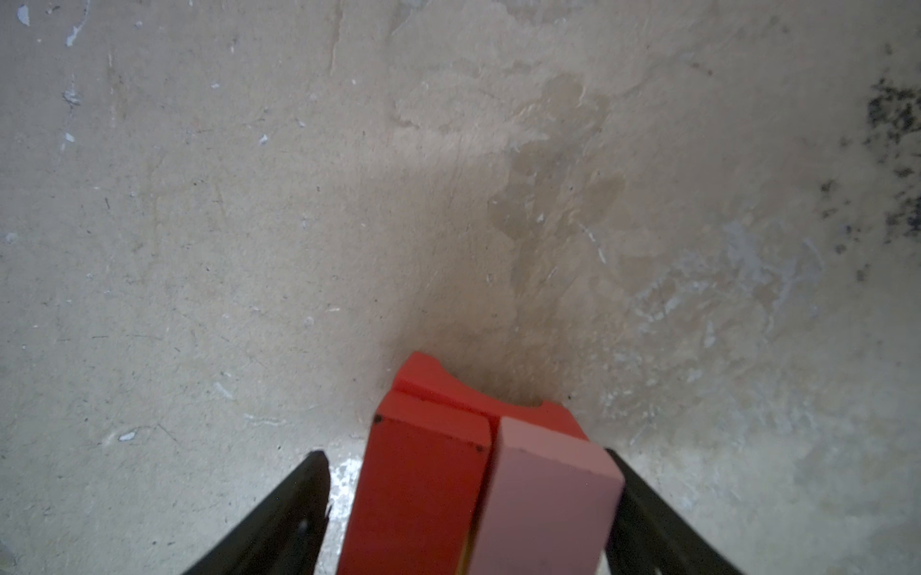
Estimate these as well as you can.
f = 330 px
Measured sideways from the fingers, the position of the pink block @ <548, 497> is 0.9 inches right.
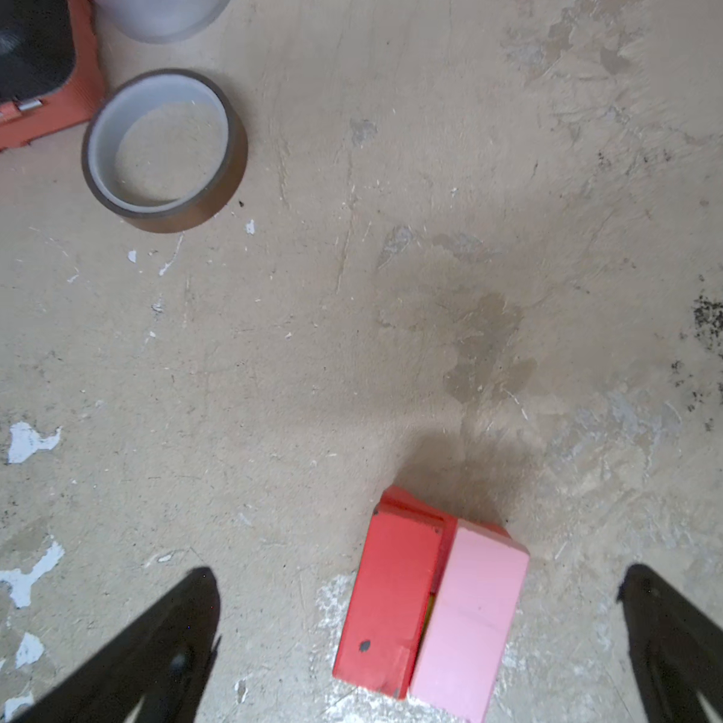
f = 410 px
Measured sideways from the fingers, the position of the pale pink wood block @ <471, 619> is 0.9 inches right.
